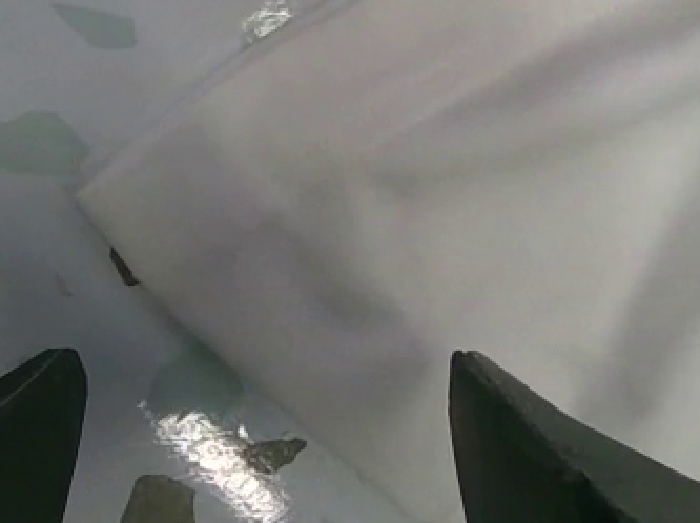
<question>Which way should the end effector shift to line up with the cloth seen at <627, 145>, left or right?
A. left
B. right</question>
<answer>B.</answer>
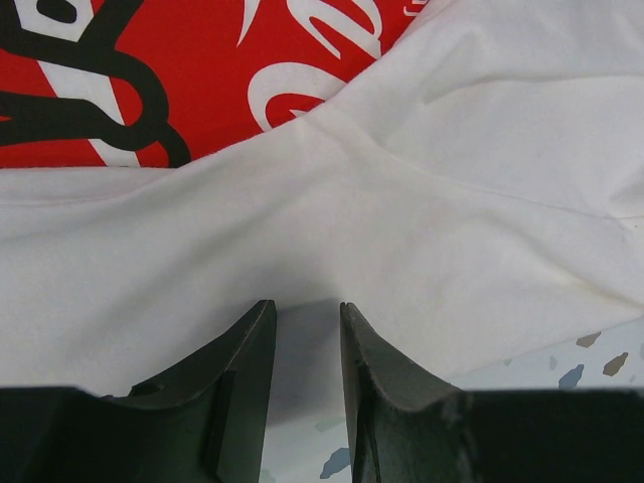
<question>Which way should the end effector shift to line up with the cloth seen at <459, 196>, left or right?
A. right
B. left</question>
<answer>A.</answer>
